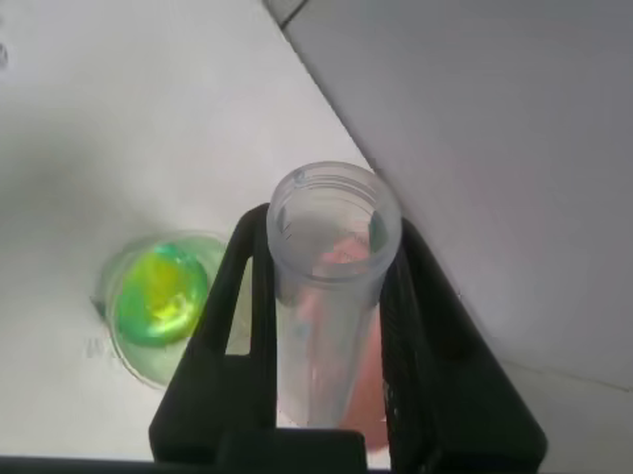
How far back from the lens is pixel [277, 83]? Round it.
Roughly 0.35 meters from the viewpoint.
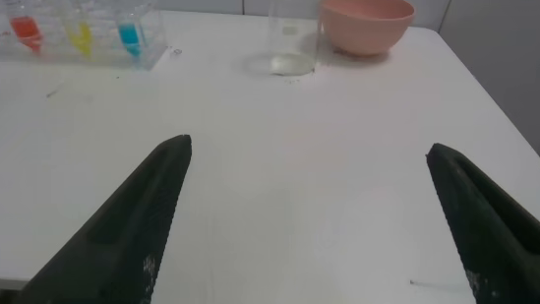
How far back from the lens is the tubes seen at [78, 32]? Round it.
Roughly 0.47 meters from the viewpoint.
